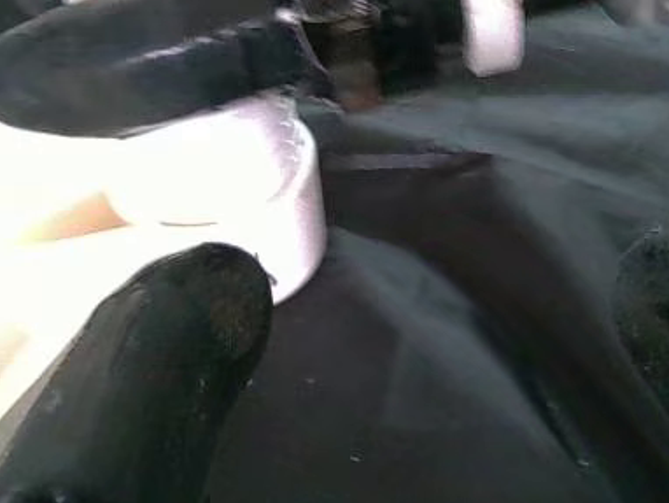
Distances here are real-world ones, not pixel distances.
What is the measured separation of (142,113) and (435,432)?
11.9 centimetres

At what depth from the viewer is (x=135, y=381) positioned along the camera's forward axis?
6.8cm

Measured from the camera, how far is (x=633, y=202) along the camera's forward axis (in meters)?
0.25

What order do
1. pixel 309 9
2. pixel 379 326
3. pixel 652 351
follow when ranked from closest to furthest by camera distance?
pixel 652 351, pixel 309 9, pixel 379 326

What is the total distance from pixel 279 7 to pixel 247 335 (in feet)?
0.20

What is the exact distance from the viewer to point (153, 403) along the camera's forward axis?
67 mm

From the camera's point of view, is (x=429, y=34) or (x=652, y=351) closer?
(x=652, y=351)

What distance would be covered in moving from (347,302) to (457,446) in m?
0.06

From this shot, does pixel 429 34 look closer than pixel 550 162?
Yes

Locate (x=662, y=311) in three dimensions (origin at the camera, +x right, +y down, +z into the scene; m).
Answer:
(0.041, 0.007, 0.086)

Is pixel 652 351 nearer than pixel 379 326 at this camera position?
Yes

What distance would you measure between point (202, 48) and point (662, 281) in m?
0.08

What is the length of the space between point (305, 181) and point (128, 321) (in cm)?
14.0

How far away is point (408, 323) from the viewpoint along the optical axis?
8.95 inches

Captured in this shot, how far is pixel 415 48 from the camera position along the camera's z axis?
0.431 feet

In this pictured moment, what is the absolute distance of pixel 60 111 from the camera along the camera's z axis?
132 millimetres

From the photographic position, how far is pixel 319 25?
125mm

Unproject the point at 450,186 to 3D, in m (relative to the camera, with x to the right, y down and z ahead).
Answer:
(0.044, -0.025, 0.268)

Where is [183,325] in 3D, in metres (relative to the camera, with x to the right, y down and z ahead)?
(-0.016, 0.008, 0.075)

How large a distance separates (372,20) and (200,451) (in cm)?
8.3

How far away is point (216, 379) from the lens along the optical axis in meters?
0.08

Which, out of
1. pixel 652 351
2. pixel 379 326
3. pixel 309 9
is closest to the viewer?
pixel 652 351

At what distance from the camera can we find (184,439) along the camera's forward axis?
70mm
